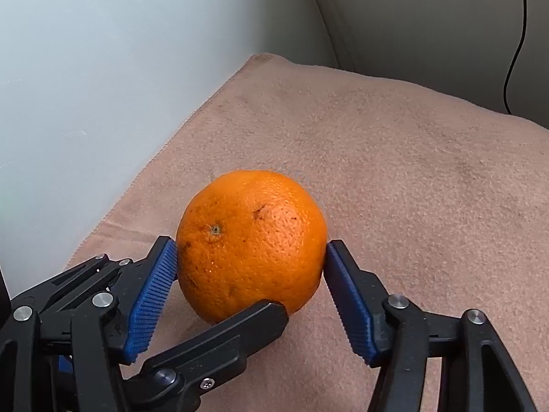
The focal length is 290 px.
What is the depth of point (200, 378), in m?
0.067
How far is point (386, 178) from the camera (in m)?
0.152
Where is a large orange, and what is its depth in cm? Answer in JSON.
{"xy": [253, 234], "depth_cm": 10.5}
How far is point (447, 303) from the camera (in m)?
0.099
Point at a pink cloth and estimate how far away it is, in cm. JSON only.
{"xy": [464, 205], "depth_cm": 11.9}
